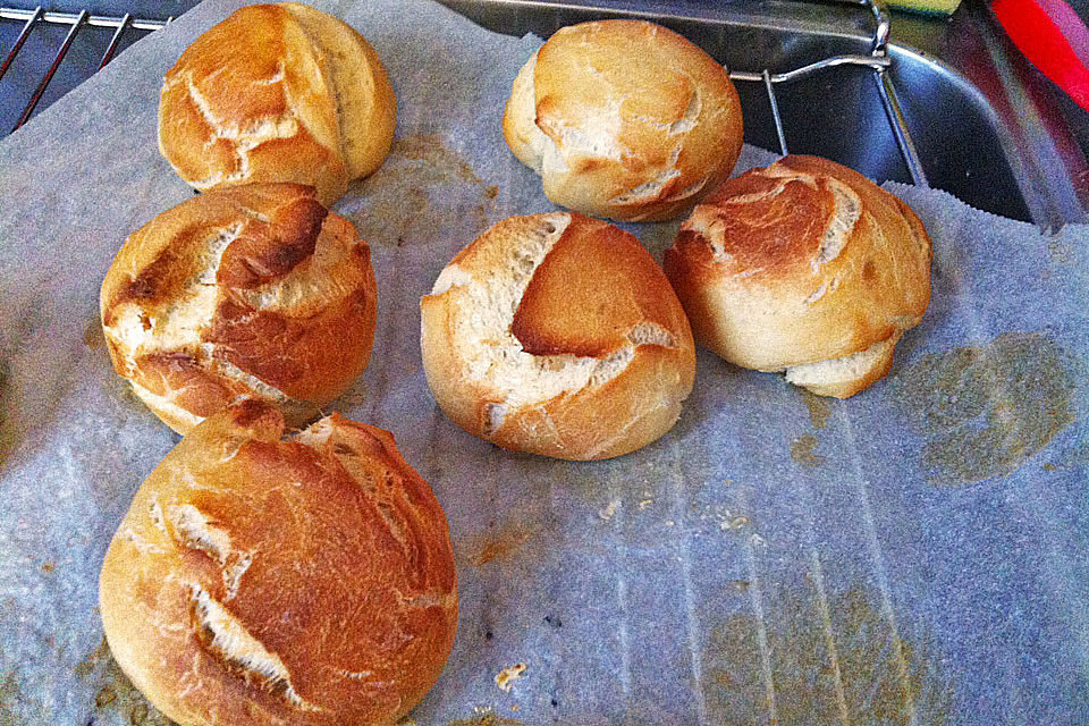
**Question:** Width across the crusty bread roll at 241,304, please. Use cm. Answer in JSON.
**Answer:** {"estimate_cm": 9.0}

